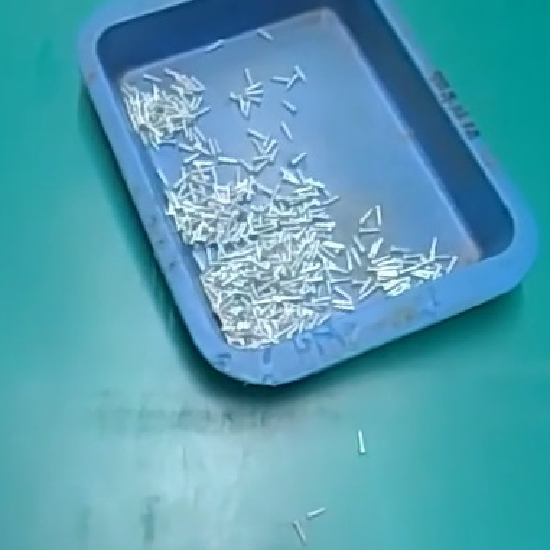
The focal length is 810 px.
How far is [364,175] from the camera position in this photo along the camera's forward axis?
29.9cm

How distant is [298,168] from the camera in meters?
0.30

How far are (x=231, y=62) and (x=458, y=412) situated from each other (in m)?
0.16

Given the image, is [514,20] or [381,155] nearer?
[381,155]

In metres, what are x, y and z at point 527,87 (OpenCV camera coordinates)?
(0.102, -0.076, 0.330)

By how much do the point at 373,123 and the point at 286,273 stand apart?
0.238 feet

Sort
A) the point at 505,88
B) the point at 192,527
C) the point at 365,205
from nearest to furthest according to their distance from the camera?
the point at 192,527, the point at 365,205, the point at 505,88

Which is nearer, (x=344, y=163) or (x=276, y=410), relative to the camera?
(x=276, y=410)

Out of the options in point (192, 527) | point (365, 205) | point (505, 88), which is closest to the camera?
point (192, 527)

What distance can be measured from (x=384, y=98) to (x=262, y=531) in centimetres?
16.6

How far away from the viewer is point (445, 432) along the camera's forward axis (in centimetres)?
27.0

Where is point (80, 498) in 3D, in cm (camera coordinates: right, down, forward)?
(-6.0, 6.9, 25.1)

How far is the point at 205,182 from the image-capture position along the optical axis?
0.29 metres

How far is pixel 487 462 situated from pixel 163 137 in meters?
0.16

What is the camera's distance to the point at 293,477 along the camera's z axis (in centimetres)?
26.0

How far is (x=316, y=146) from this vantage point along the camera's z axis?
302 millimetres

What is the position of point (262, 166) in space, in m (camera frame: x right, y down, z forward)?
(-0.005, -0.040, 0.296)

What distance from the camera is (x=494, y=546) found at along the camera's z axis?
0.26 metres

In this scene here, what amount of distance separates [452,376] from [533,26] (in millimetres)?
160

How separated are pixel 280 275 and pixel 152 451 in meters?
0.07

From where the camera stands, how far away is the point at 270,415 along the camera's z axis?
26.8cm

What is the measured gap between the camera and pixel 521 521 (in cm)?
26.3

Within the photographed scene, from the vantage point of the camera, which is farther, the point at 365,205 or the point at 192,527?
the point at 365,205
